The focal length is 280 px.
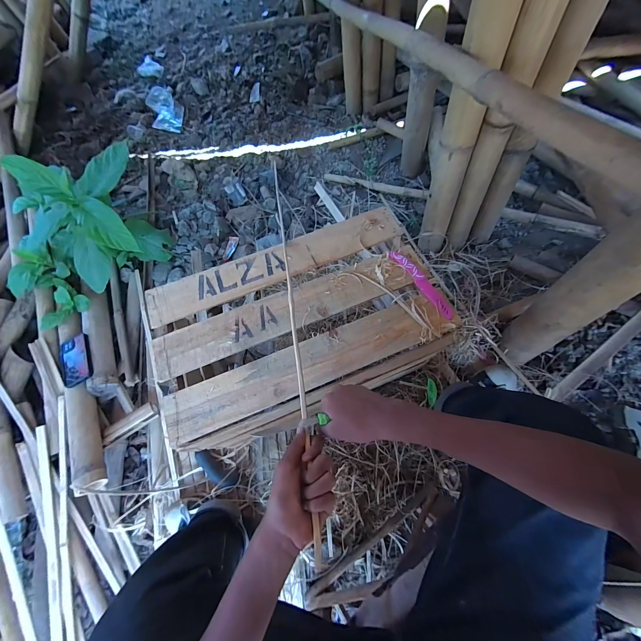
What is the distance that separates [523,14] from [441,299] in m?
0.528

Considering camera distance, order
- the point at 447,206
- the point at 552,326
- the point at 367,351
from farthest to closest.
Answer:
the point at 447,206
the point at 552,326
the point at 367,351

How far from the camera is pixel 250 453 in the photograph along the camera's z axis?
2.708 ft

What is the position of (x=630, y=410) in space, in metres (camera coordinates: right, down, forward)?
(0.805, 0.234, 0.736)

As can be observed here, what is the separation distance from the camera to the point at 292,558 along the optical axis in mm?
314

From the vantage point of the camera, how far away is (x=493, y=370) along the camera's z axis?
0.749 metres

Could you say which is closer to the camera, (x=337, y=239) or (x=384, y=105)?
(x=337, y=239)

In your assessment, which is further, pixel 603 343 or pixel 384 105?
pixel 384 105

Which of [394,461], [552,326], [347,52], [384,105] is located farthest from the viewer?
[384,105]

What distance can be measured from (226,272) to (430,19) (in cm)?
95.7

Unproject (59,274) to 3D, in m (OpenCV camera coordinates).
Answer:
(-0.902, -0.159, 0.981)

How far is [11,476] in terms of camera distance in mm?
773

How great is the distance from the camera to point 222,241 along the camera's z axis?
1233 millimetres

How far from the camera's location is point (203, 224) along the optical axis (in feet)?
4.211

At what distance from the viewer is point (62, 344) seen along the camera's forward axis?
2.932 feet

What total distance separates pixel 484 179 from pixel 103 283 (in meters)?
1.222

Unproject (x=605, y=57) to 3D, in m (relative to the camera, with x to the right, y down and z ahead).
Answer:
(1.081, -0.997, 1.076)

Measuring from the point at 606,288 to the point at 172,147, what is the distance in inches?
72.01

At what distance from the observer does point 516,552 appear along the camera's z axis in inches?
13.69

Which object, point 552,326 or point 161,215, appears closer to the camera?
point 552,326

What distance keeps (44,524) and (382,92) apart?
201.0 cm

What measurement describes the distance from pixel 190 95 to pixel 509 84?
1860 millimetres

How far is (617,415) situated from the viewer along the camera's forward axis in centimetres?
74.1
